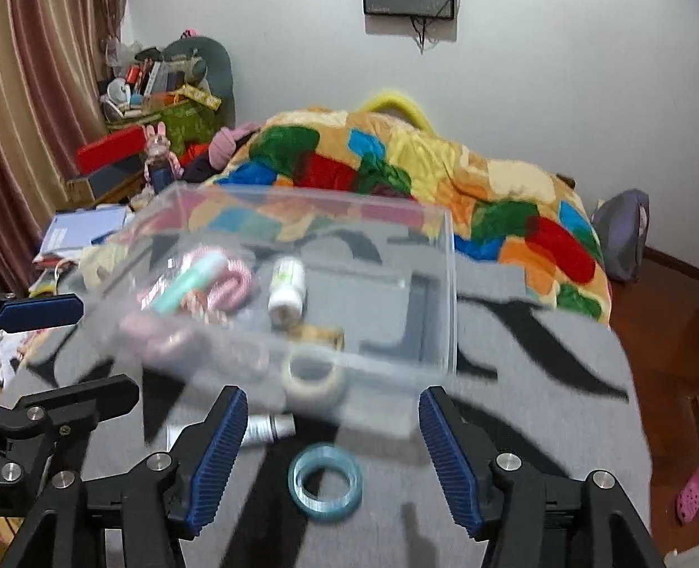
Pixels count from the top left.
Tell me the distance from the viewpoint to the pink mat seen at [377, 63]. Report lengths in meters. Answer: Not in this picture
Which is the closer of the two, point [483, 466] or point [196, 562]? Answer: Point [483, 466]
Give me the range from the camera to point [89, 140]. Report lengths in meters. Answer: About 1.33 m
How do point [68, 399] and the grey patterned blanket seen at [532, 440] compare, which is closer to the camera? Answer: Point [68, 399]
